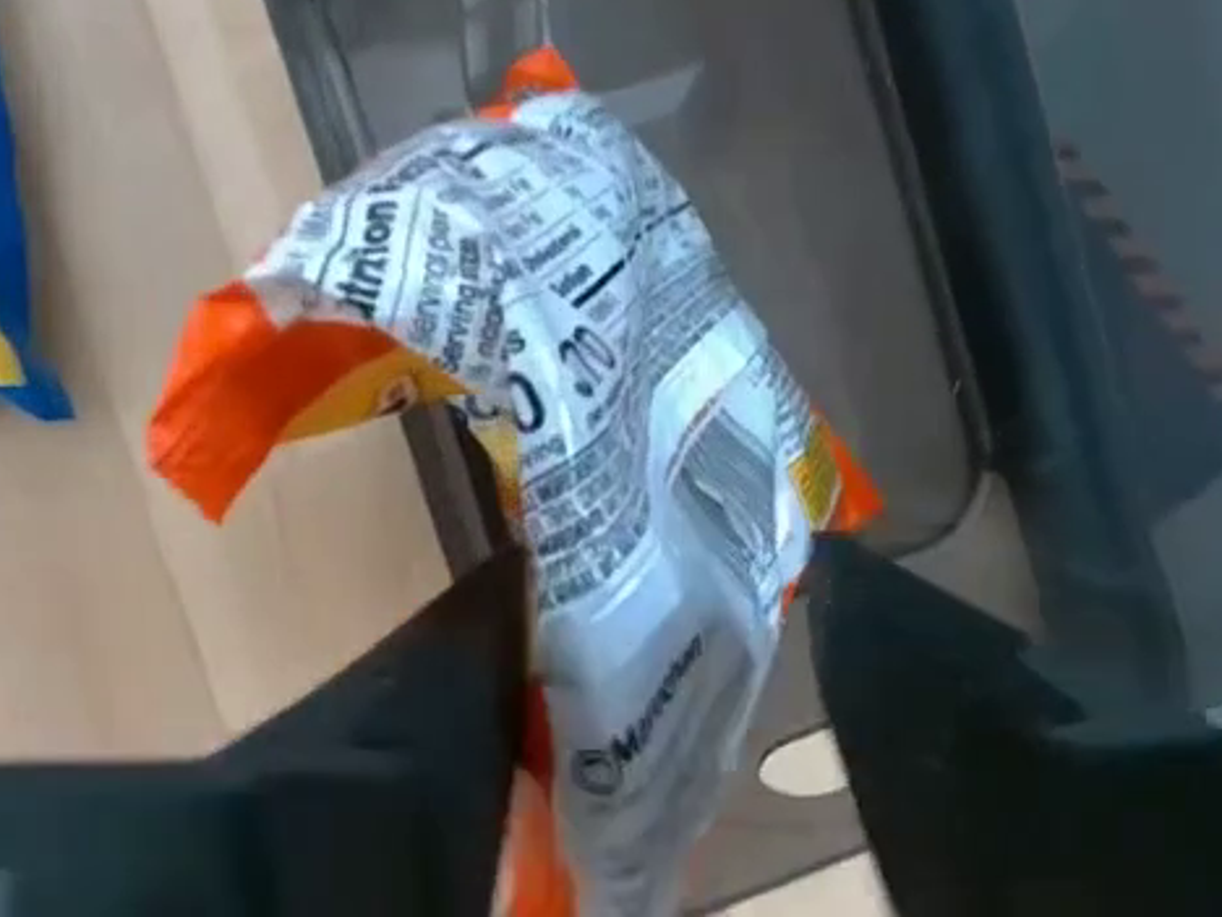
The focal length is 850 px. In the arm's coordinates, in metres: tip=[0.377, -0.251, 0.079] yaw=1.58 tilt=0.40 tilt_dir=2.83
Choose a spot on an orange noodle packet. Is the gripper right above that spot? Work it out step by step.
Orange noodle packet: at (580, 398)
Where the gripper would land: (662, 589)
Gap right in the image ≈ -0.013 m
Gap up in the image ≈ 0.023 m
Image right, in the arm's axes = (cos(yaw), sin(yaw)) = (cos(1.58), sin(1.58)) = (-0.009, 1.000)
Image up, in the arm's axes = (-sin(yaw), cos(yaw)) = (-1.000, -0.009)
Move = gap right * image right + gap up * image up = -0.013 * (-0.009, 1.000) + 0.023 * (-1.000, -0.009) = (-0.023, -0.013) m
Goal = tip + move = (0.377, -0.251) + (-0.023, -0.013) = (0.354, -0.264) m
Length of the move = sqrt((-0.023)^2 + (-0.013)^2) = 0.026 m
Lined up (within 0.02 m)? 0.026 >= 0.02, so no
